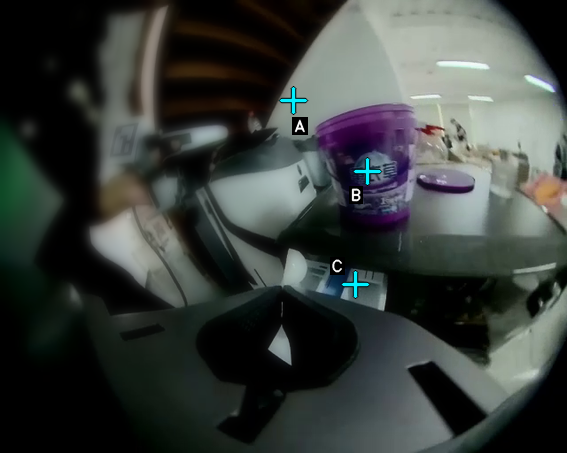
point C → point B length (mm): 164
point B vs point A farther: point A
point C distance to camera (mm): 181
